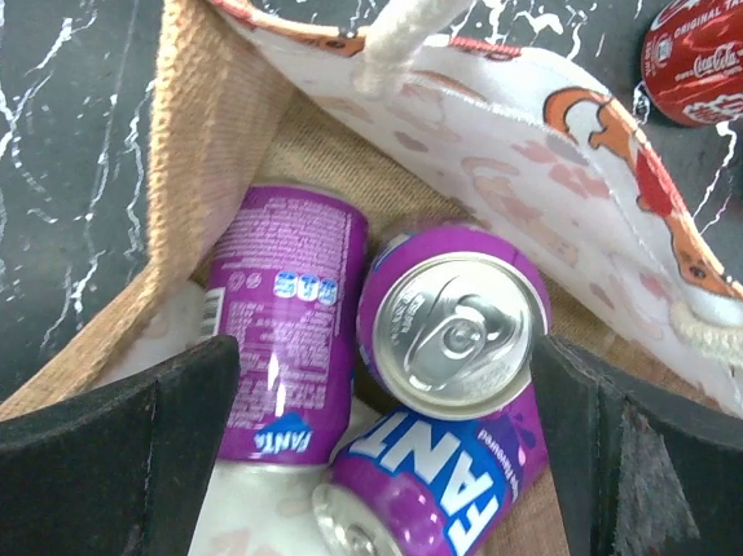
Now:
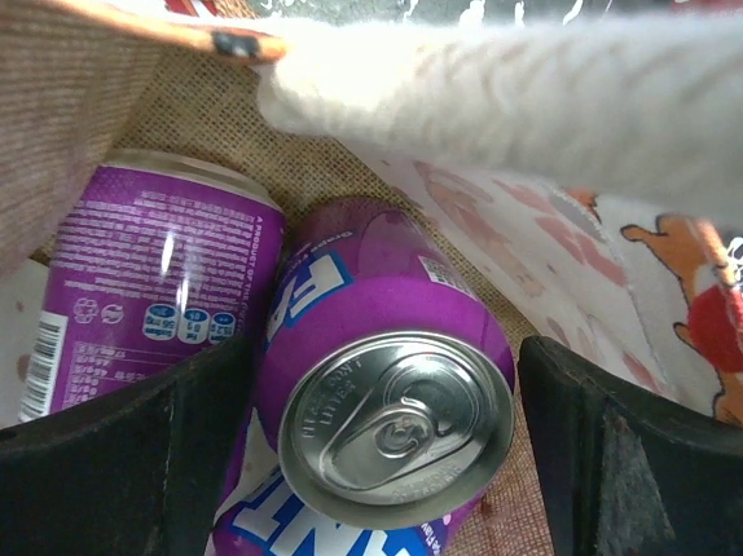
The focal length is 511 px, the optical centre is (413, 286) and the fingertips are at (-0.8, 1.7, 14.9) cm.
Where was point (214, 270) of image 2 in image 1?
[319, 249]
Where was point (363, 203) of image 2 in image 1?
[429, 215]
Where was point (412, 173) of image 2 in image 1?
[461, 175]
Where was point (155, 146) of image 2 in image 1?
[277, 179]
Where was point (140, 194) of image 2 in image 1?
[269, 200]
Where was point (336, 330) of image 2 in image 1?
[404, 261]
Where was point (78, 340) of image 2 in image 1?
[231, 302]
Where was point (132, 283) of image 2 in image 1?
[266, 259]
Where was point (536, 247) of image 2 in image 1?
[559, 206]
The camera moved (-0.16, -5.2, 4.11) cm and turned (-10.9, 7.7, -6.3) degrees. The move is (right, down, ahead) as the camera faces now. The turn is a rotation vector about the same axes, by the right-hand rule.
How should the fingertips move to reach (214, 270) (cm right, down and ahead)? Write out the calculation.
In image 1: (319, 249)
Lens distortion: small
Without the rotation = (319, 249) rotated by (10.9, -7.7, 6.3) degrees = (252, 131)
Disparity in y = 131 - 270 = -139 px
Pixels from centre = 131 - 286 = -155 px
Depth = (focal length · move down - pixels from centre · move ahead) / disparity = (511 · (-5.2) - (-155) · 4.11) / (-139) = (-2657.2 - (-637.05)) / (-139) = -2020.15 / (-139) = 14.5 cm
Right of the camera = (x - centre x) · depth / focal length = (214 - 413) · 14.5 / 511 = -5.6 cm
Down from the camera = (y - centre y) · depth / focal length = (270 - 286) · 14.5 / 511 = -0.5 cm
From the fingertips = (right, down, depth) - fingertips = (-5.6, -0.5, 14.5) - (-0.8, 1.7, 14.9) = (-4.8, -2.2, -0.4) cm
Is that point where the fingertips would close? maybe
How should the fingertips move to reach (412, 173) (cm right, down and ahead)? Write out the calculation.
In image 1: (461, 175)
Lens distortion: small
Without the rotation = (461, 175) rotated by (10.9, -7.7, 6.3) degrees = (411, 71)
Disparity in y = 71 - 173 = -102 px
Pixels from centre = 71 - 286 = -215 px
Depth = (focal length · move down - pixels from centre · move ahead) / disparity = (511 · (-5.2) - (-215) · 4.11) / (-102) = (-2657.2 - (-883.65)) / (-102) = -1773.55 / (-102) = 17.4 cm
Right of the camera = (x - centre x) · depth / focal length = (412 - 413) · 17.4 / 511 = 0.0 cm
Down from the camera = (y - centre y) · depth / focal length = (173 - 286) · 17.4 / 511 = -3.8 cm
From the fingertips = (right, down, depth) - fingertips = (0.0, -3.8, 17.4) - (-0.8, 1.7, 14.9) = (0.8, -5.5, 2.5) cm
Is that point where the fingertips would close? no
